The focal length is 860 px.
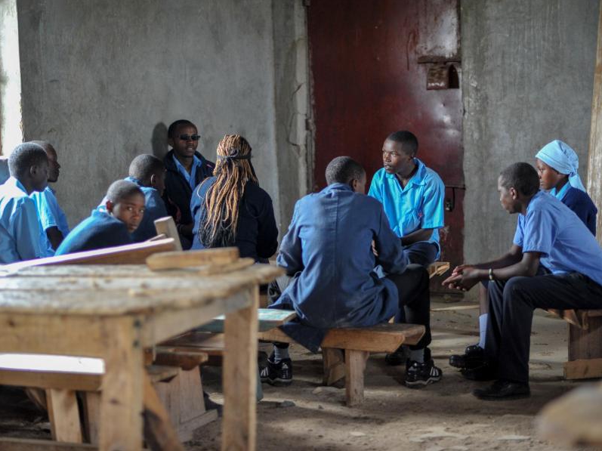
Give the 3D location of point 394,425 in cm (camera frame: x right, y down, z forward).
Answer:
(50, 107, 461)

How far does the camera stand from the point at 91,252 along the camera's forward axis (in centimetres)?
391

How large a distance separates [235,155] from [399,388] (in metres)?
1.81

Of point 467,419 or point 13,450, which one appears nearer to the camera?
point 13,450

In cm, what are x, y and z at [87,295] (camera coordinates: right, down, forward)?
(-70, 23, 285)

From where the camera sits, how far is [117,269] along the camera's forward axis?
3381 millimetres

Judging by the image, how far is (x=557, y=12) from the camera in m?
7.38

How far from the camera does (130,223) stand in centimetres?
450

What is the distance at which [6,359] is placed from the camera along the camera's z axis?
4078mm

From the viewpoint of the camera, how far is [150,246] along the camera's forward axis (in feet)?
12.8

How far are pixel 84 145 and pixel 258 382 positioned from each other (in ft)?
7.97

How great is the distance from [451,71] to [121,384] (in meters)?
5.98

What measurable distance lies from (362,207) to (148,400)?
2.11m

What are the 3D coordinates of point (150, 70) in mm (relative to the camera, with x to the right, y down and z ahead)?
(-1221, -1258, 7011)

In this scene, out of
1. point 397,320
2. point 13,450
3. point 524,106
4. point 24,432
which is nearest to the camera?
point 13,450

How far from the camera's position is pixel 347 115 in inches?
339

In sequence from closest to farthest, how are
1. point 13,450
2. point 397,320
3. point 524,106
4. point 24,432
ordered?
point 13,450 → point 24,432 → point 397,320 → point 524,106

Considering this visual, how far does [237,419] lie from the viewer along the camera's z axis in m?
3.48

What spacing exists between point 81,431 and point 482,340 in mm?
2608

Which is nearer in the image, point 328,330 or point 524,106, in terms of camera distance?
point 328,330

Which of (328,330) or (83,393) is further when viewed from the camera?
(328,330)

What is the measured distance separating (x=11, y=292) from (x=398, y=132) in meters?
3.48

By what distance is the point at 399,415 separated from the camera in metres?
4.81
